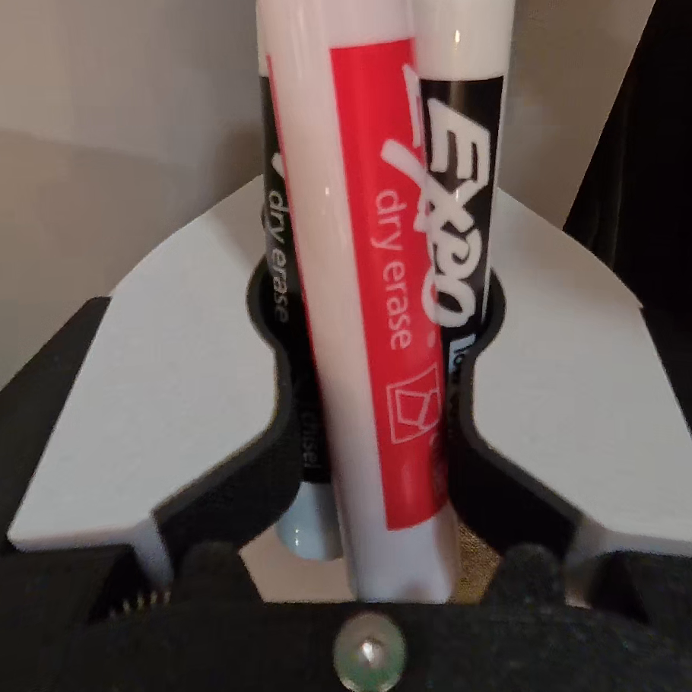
### Give me the range from the camera to the spot at pixel (51, 68). Measure in inches. Round it.
5 inches.

### Quick one: depth of the spot at pixel (206, 468)? Measure in inches. Round it.
3 inches.

### Between the spot at pixel (579, 314) and the spot at pixel (202, 220), how far is it? Measure in inches. Round it.
3 inches.

### If I'm looking through this camera, how far away is the spot at pixel (680, 372)? Measure in inches. Round it.
3 inches.

### I want to know how far the spot at pixel (579, 314) is from the camera. Measure in inches. Round it.
4 inches.

